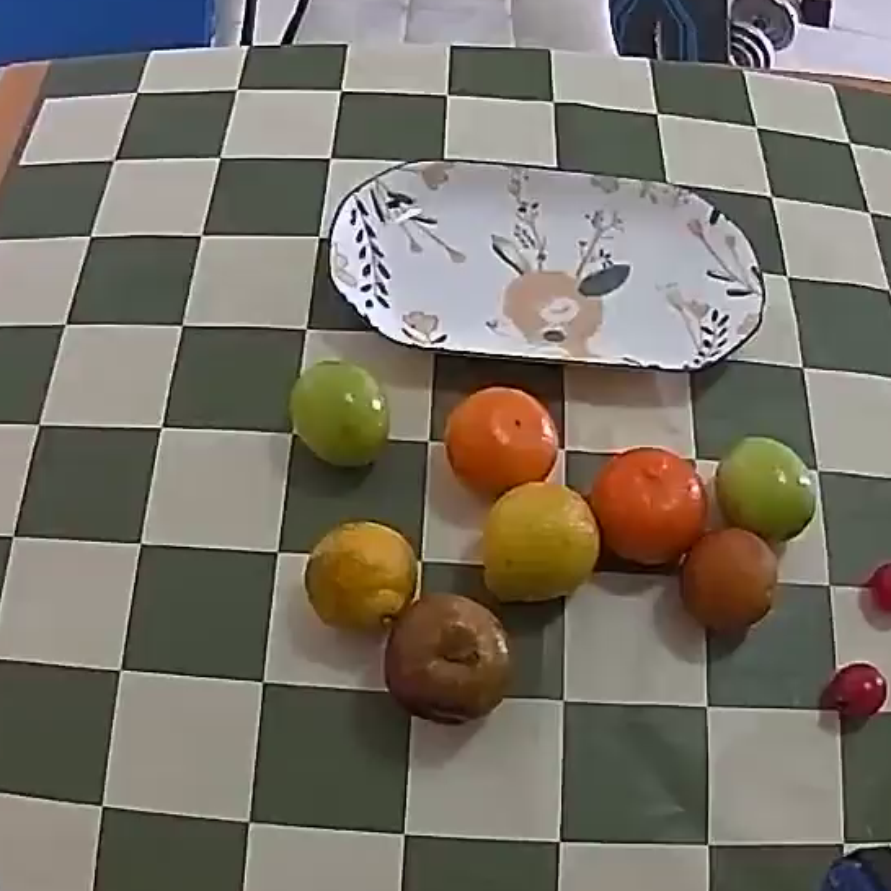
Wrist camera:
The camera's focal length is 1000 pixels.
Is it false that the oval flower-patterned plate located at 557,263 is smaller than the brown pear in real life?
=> yes
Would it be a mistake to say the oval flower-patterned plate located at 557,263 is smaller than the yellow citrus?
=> yes
